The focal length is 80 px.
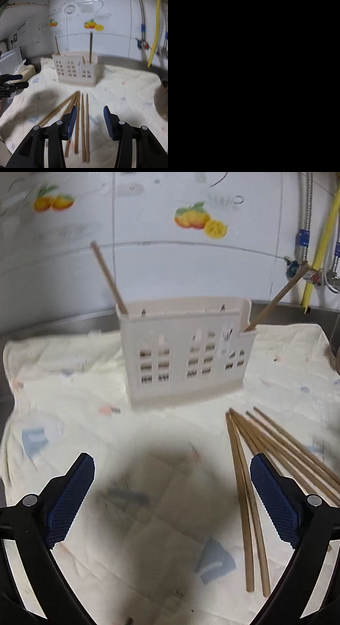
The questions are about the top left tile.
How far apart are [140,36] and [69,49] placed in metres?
0.387

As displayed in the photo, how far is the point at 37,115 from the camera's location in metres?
0.235

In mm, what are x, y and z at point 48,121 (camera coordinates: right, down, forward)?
(-118, 117, 217)

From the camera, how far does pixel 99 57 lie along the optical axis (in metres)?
0.372

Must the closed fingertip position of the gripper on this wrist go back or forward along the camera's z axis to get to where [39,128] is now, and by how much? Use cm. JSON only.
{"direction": "back", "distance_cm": 6.4}

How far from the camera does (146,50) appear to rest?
27.9 cm

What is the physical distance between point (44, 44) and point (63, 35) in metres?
0.162

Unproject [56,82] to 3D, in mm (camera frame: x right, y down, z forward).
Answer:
(-137, -6, 389)

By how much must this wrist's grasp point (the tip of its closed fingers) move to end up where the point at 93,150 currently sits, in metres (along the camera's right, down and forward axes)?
(0.011, 0.117, 0.014)

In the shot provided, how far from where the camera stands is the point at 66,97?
304mm

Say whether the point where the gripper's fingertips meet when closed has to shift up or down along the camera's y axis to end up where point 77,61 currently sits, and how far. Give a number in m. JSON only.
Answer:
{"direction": "up", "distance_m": 0.124}

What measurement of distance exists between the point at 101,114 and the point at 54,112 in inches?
6.12

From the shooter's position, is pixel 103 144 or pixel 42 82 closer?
pixel 103 144

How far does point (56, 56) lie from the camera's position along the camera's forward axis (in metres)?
0.302

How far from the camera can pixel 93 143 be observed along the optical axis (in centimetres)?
15.8

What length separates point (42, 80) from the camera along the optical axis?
1.357ft

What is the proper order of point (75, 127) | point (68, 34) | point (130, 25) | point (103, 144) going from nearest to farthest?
1. point (103, 144)
2. point (75, 127)
3. point (130, 25)
4. point (68, 34)

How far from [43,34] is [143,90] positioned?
662 millimetres

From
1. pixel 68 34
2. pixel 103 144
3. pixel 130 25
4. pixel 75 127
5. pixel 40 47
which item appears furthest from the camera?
pixel 40 47

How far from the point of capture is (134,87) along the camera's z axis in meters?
0.318

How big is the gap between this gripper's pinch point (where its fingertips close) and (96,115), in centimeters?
12.0

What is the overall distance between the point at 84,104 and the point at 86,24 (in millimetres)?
369

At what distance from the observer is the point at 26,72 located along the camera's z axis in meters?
0.454

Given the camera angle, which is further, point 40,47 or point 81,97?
point 40,47

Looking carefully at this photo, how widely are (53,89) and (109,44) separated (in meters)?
0.341

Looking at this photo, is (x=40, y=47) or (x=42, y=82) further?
(x=40, y=47)

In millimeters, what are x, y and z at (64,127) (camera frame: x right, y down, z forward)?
(-21, 44, 72)
